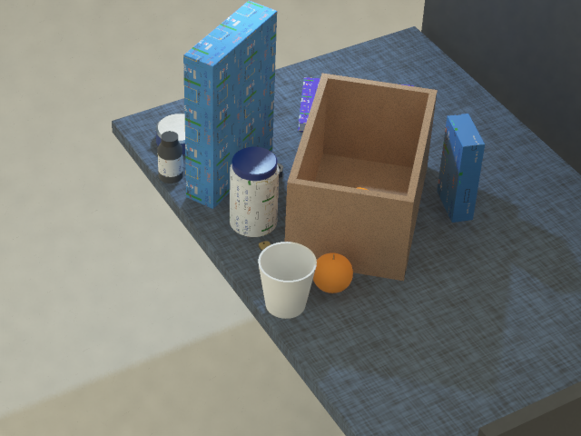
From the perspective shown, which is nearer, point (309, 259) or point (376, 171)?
point (309, 259)

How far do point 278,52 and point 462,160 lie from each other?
1.789 metres

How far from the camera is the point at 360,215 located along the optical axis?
2218 mm

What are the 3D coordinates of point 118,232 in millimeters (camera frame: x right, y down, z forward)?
(-420, 37, 3435)

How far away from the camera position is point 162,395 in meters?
3.052

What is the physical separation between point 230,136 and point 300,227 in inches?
8.42

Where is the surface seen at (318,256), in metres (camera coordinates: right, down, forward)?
(0.045, 0.063, 2.294)

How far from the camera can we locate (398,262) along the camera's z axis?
2.267 metres

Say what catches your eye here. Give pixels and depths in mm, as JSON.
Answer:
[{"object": "bottle", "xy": [170, 158], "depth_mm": 2416}, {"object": "box", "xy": [460, 167], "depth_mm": 2320}]

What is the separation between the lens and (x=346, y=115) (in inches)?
96.80

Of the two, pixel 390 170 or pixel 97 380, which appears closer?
pixel 390 170

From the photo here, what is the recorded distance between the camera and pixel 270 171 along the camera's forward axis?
227.3cm

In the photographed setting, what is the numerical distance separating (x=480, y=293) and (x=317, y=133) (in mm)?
391

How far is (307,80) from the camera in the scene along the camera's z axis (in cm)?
266.1

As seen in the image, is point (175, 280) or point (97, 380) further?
point (175, 280)

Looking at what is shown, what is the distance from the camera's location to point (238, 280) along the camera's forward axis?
2280mm

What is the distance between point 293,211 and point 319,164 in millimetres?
269

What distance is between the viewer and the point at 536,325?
2.226m
